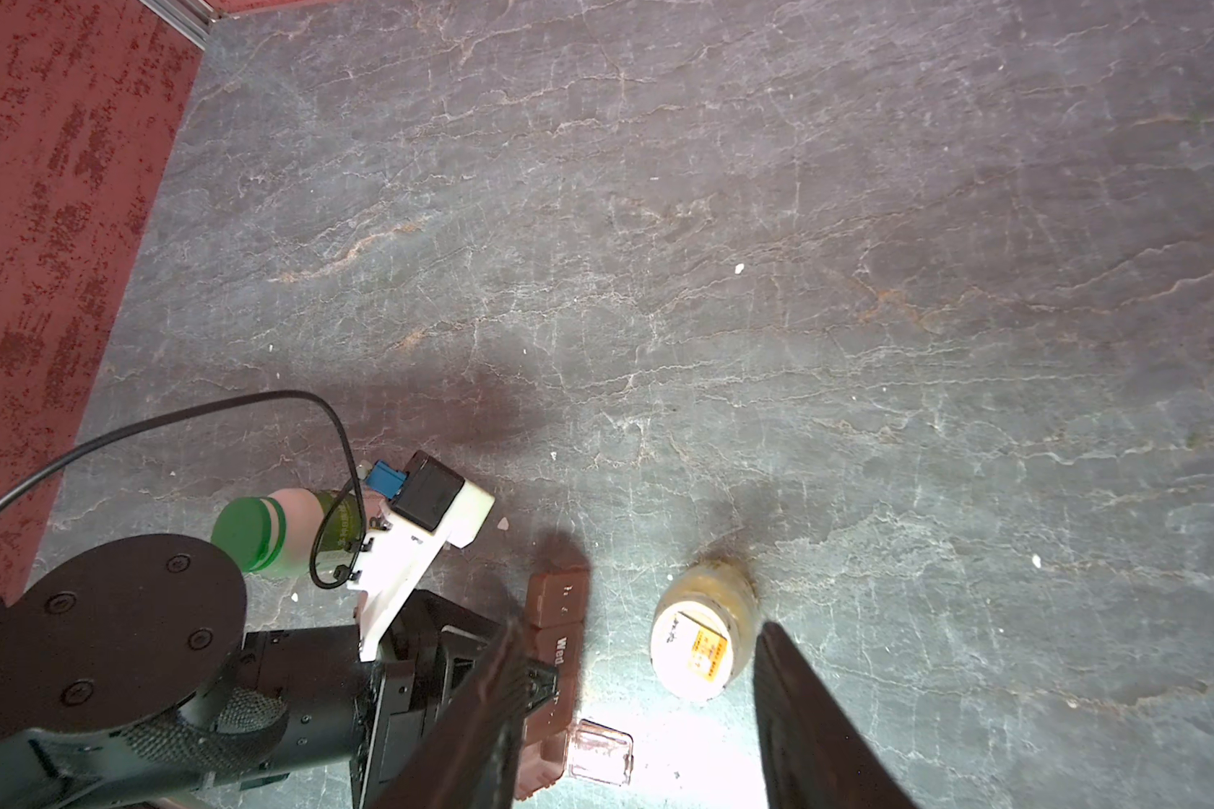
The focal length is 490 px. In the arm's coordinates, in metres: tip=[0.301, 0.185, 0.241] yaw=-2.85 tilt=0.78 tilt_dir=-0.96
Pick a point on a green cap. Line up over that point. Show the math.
Green cap: at (278, 528)
Where the gripper would land: (737, 561)
Error right in the image ≈ -0.252 m
Error up in the image ≈ 0.021 m
Image right, in the arm's axes = (cos(yaw), sin(yaw)) = (cos(-2.85), sin(-2.85)) = (-0.958, -0.287)
Image up, in the arm's axes = (-sin(yaw), cos(yaw)) = (0.287, -0.958)
Move = error right · image right + error up · image up = -0.252 · (-0.958, -0.287) + 0.021 · (0.287, -0.958) = (0.247, 0.052) m
New position = tip + move = (0.301, 0.185) + (0.247, 0.052) = (0.548, 0.237) m
Length of the move = √(0.247² + 0.052²) = 0.252 m
Lined up before the move (within 0.02 m)? 0.252 ≥ 0.02, so no
